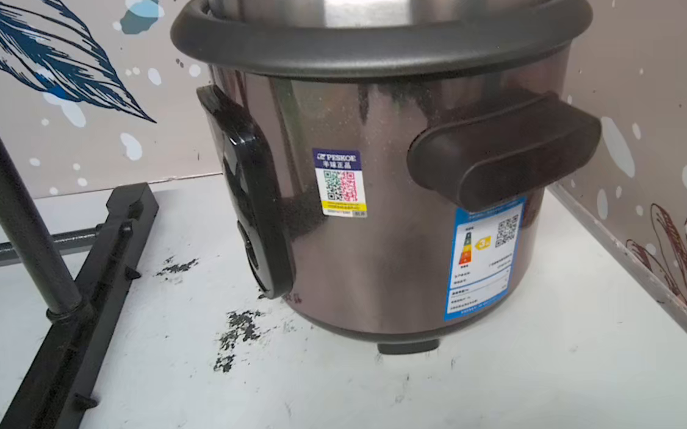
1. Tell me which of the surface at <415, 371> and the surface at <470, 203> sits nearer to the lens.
surface at <470, 203>
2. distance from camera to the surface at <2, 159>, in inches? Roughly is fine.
9
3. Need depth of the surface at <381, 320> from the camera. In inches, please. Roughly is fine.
9
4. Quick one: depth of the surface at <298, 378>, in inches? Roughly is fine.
10
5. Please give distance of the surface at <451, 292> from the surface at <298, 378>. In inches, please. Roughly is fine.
4
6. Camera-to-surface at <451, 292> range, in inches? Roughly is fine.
8
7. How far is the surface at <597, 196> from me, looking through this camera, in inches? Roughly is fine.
15
